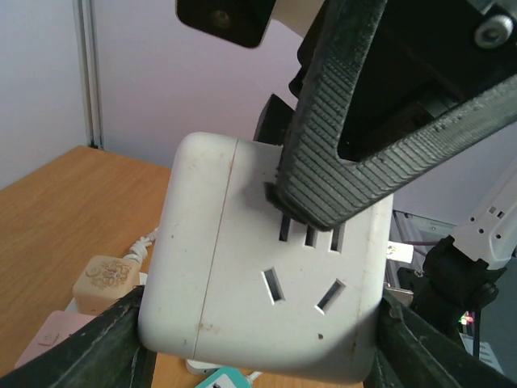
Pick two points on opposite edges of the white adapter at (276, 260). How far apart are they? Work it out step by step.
True span ≈ 5.9 cm
Endpoints: (156, 238), (382, 280)
Span in the image = √((382 − 156)² + (280 − 238)²) = 230 px
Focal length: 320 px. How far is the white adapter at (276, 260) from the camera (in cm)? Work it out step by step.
Depth = focal length × true span ÷ span in the image = 320 × 5.9 ÷ 230 = 8.2 cm
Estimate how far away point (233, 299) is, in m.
0.078
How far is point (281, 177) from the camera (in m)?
0.072
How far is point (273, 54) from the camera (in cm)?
63.6
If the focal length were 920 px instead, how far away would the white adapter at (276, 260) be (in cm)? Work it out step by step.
Depth = focal length × true span ÷ span in the image = 920 × 5.9 ÷ 230 = 23.6 cm
